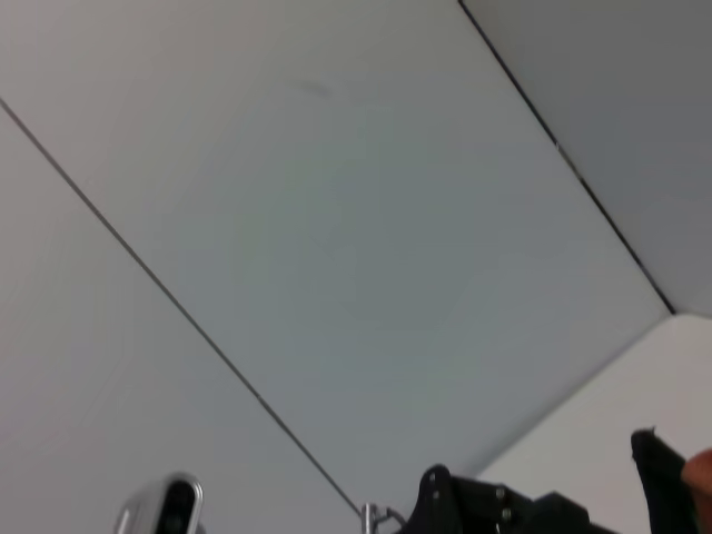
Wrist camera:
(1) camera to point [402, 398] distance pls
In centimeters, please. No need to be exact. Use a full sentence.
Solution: The estimated depth of point [402, 398] from the camera is 72 cm.
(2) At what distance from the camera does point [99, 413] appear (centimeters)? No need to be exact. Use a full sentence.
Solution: Along the camera's viewing axis, point [99, 413] is 66 cm out.
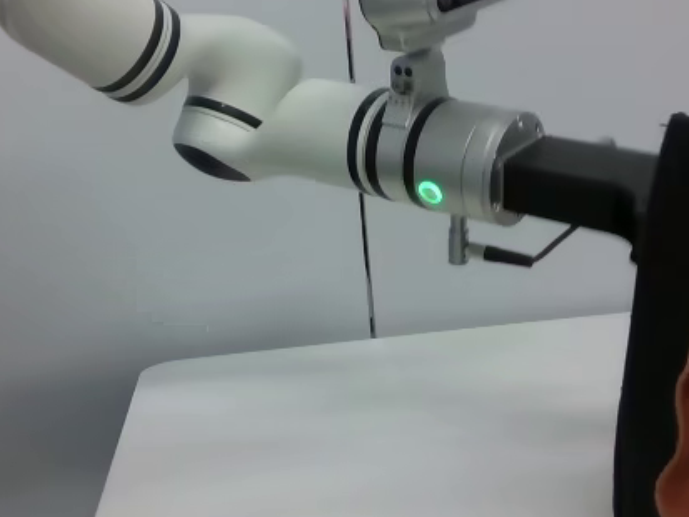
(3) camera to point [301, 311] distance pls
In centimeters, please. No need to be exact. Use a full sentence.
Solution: The estimated depth of point [301, 311] from the camera is 85 cm.
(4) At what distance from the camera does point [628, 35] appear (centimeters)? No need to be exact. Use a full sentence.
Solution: Along the camera's viewing axis, point [628, 35] is 83 cm out.
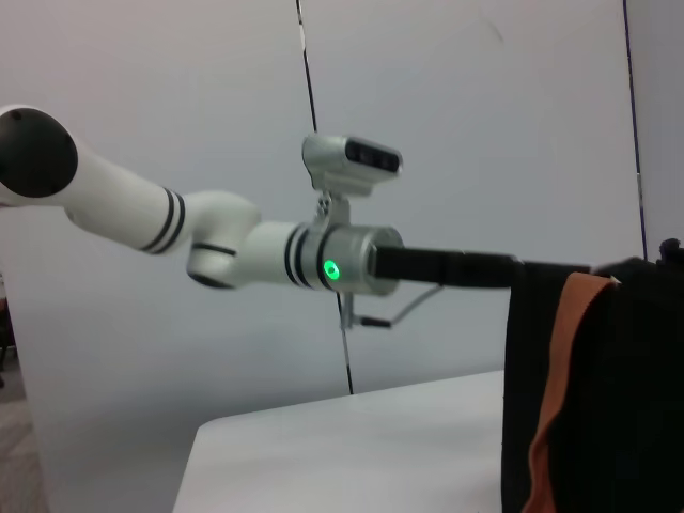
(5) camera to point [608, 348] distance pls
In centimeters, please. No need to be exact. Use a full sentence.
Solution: The estimated depth of point [608, 348] from the camera is 33 cm.
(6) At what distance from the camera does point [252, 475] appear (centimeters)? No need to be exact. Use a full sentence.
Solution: Along the camera's viewing axis, point [252, 475] is 62 cm out.
